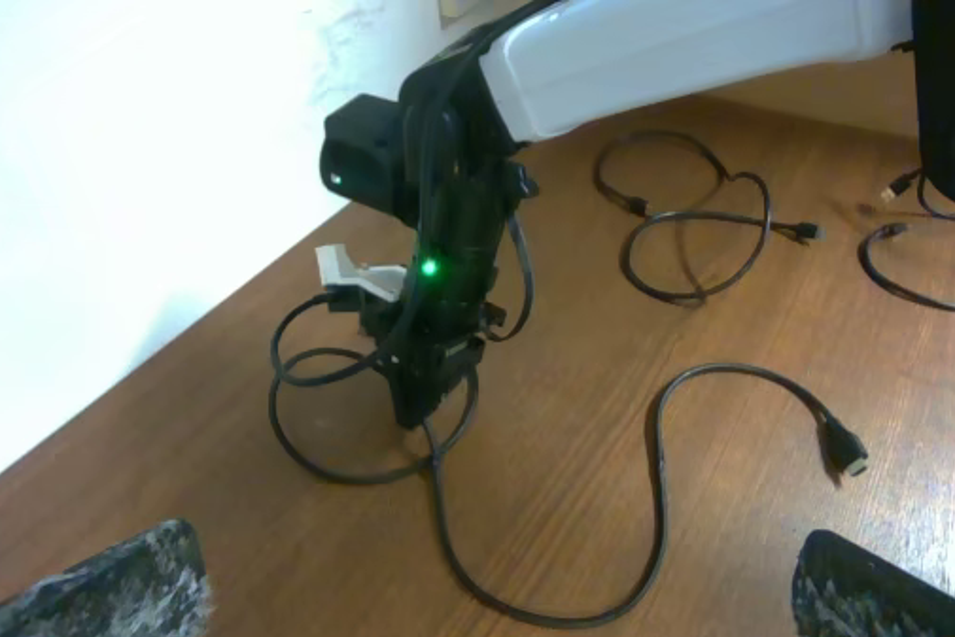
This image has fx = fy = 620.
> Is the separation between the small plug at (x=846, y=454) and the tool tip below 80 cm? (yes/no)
Yes.
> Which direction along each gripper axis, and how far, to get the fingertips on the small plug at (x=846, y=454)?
Right: 25.4 cm / down: 20.7 cm / forward: 30.6 cm.
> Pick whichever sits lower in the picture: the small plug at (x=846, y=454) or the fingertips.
The fingertips.
